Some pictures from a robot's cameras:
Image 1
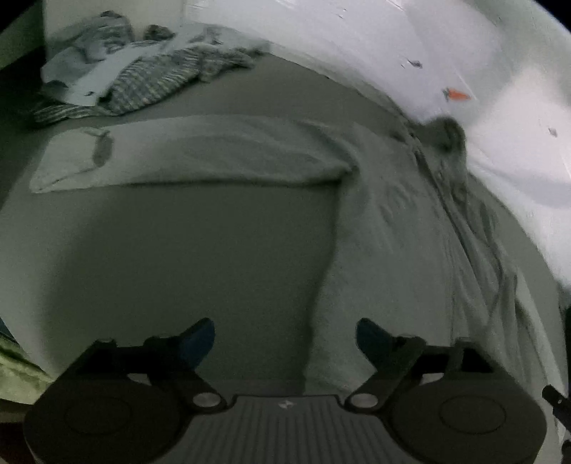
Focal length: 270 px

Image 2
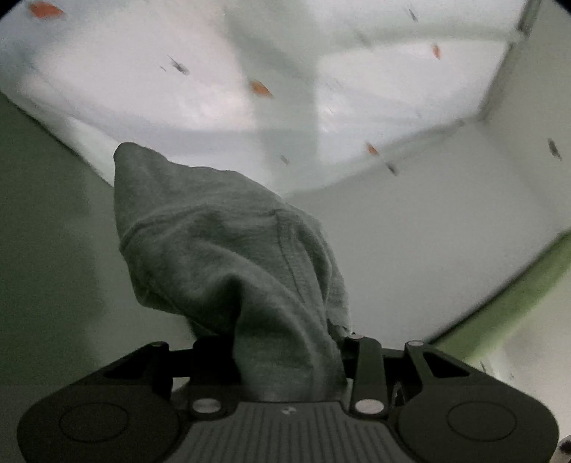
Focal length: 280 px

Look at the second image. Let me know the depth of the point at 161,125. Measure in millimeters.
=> 557 millimeters
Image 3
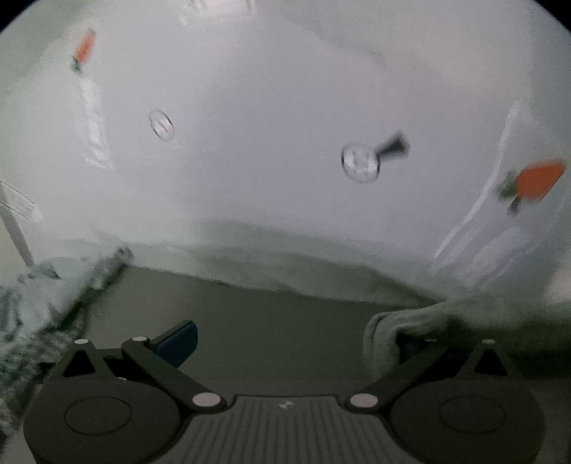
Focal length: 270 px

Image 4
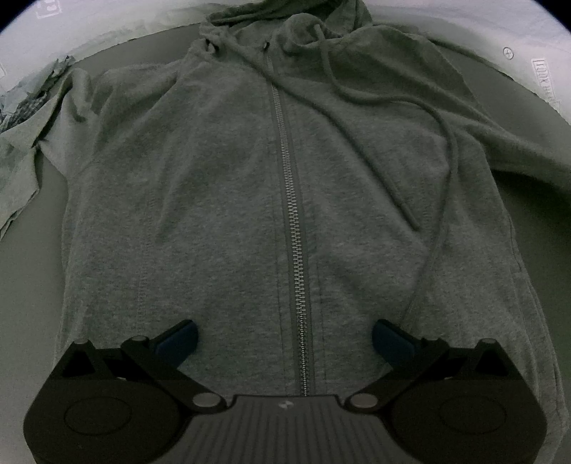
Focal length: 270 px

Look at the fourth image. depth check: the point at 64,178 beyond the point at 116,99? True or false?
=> false
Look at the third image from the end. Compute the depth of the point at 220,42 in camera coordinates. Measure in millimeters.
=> 442 millimeters
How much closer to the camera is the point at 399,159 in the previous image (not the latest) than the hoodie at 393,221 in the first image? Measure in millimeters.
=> 128 millimeters
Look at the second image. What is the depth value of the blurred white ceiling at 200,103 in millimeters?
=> 558 millimeters
